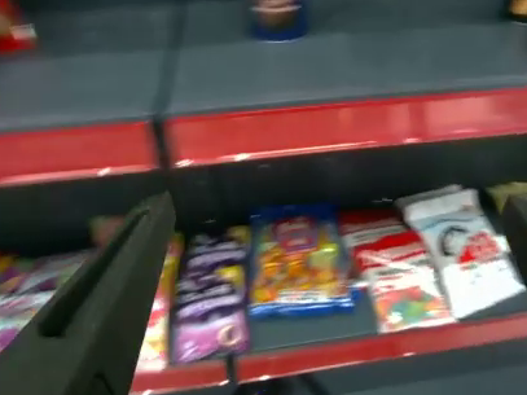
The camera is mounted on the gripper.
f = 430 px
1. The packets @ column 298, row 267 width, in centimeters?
About 17.2 centimeters across.
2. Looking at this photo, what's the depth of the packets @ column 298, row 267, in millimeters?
About 702 millimeters from the camera.
